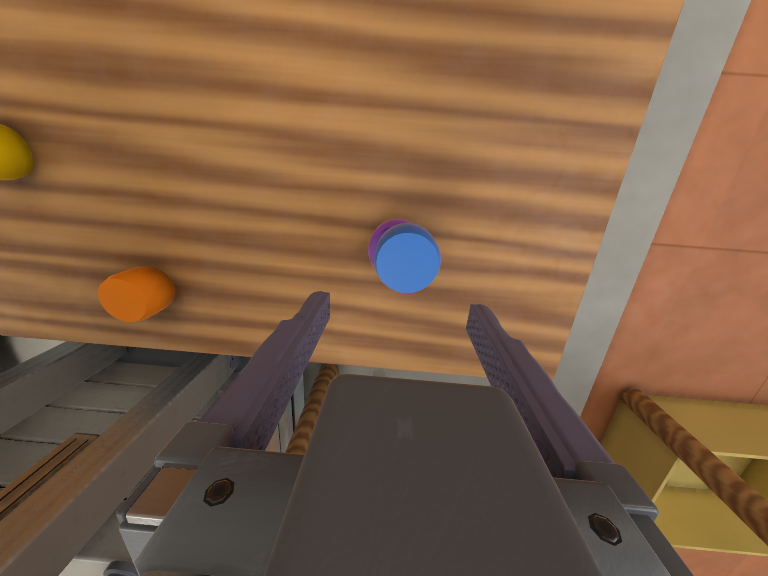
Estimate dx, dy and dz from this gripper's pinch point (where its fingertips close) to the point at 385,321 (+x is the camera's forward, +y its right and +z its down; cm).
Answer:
(25.2, -0.7, 3.6)

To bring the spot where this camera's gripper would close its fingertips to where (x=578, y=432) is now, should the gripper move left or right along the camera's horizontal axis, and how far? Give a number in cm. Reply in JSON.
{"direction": "right", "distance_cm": 4.6}

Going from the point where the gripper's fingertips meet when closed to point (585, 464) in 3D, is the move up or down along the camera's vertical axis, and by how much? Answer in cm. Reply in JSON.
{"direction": "down", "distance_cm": 3.0}

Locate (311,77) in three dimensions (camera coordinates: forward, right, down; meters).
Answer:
(0.316, -0.080, -0.234)

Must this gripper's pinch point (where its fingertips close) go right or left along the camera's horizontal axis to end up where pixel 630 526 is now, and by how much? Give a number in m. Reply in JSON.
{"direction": "right", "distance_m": 0.034}

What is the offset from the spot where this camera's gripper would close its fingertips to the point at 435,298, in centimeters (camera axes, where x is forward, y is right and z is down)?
(23.5, 6.4, 0.1)

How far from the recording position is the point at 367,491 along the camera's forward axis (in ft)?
0.101

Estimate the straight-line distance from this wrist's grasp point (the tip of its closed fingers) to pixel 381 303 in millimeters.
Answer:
242

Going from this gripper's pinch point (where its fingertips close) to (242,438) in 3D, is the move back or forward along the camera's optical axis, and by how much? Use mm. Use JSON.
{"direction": "back", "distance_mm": 95}

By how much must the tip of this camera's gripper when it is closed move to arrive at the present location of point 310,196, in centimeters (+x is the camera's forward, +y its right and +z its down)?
(19.3, -10.2, -13.0)

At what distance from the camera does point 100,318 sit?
44.1 cm

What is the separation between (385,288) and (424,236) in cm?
14.5

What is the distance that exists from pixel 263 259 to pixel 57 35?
0.317 metres

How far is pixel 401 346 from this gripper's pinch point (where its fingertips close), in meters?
0.277

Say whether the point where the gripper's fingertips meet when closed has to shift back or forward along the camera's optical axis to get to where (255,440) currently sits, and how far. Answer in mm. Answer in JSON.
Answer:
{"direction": "back", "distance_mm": 88}

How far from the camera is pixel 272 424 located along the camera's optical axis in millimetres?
91

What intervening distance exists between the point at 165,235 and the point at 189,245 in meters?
0.033

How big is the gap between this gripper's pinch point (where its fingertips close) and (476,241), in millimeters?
244

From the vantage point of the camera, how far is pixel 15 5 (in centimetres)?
30.5

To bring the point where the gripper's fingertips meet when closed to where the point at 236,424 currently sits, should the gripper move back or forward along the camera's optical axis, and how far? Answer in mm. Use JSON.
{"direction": "back", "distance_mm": 92}
